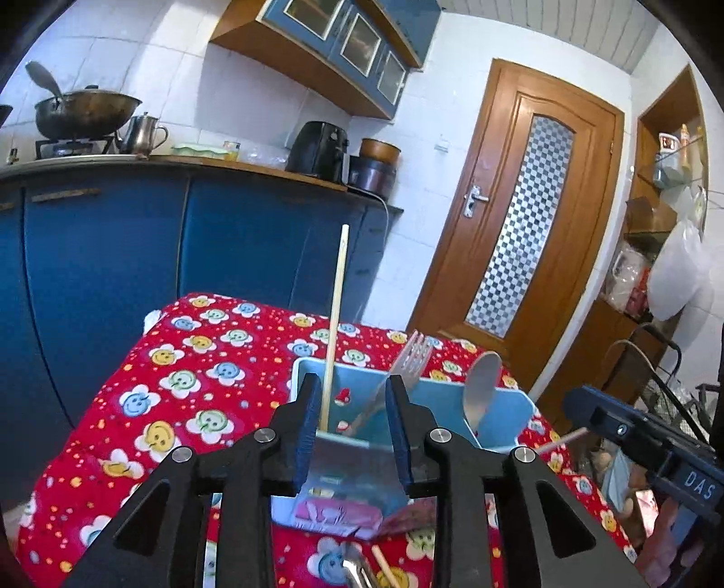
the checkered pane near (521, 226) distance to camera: 123.3cm
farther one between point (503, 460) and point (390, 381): point (390, 381)
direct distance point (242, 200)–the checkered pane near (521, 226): 130.9cm
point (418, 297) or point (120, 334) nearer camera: point (120, 334)
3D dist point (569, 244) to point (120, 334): 182.7cm
